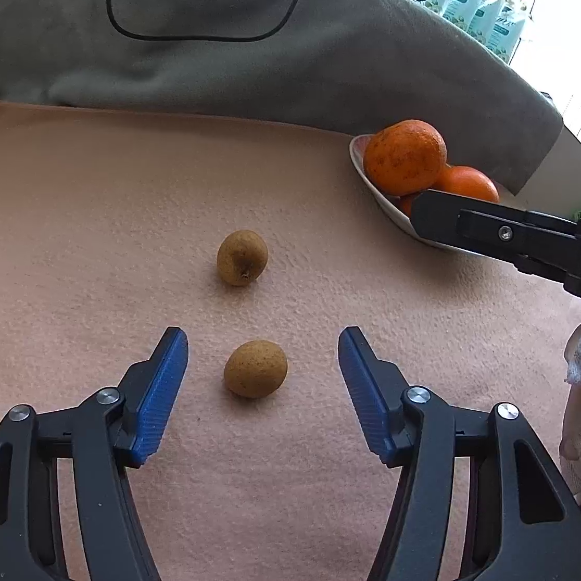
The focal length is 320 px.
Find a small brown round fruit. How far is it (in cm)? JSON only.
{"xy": [256, 368], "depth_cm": 12.4}
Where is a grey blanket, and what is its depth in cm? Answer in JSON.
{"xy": [361, 58], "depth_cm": 25.1}
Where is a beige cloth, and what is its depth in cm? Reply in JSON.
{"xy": [30, 260], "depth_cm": 14.6}
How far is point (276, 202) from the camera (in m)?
0.234
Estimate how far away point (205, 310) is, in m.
0.159
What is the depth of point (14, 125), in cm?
21.7
